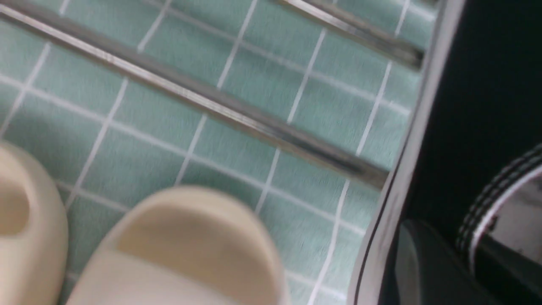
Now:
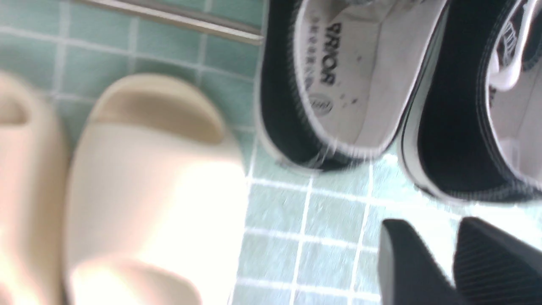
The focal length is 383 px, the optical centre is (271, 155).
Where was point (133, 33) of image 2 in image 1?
[194, 131]
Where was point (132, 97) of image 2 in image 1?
[172, 213]
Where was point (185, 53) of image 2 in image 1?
[252, 168]
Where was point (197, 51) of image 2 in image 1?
[268, 168]
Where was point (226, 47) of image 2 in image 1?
[305, 170]
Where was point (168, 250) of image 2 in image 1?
out of view
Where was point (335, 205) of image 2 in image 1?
out of view
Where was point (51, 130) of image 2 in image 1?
[52, 241]
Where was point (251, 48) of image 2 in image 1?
[336, 177]
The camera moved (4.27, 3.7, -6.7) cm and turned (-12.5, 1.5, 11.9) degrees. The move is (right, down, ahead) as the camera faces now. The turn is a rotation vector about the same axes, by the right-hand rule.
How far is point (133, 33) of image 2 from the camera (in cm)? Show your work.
Match in image 1: (194, 131)
Lens distortion: small
With the camera's turn undone = (194, 131) rotated by (12.5, -1.5, -11.9) degrees = (168, 63)
Parallax in x = 168 - 133 = 35 px
Pixels from centre = 168 - 271 = -103 px
Depth = (focal length * move right - pixels from centre * move ahead) / parallax = (383 * 4.27 - (-103) * (-6.7)) / 35 = (1635.41 - 690.1) / 35 = 945.31 / 35 = 27.0 cm
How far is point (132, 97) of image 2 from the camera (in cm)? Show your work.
Match in image 1: (172, 213)
Lens distortion: small
With the camera's turn undone = (172, 213) rotated by (12.5, -1.5, -11.9) degrees = (168, 150)
Parallax in y = 150 - 97 = 53 px
Pixels from centre = 150 - 155 = -5 px
Depth = (focal length * move down - pixels from centre * move ahead) / parallax = (383 * 3.7 - (-5) * (-6.7)) / 53 = (1417.1 - 33.5) / 53 = 1383.6 / 53 = 26.1 cm
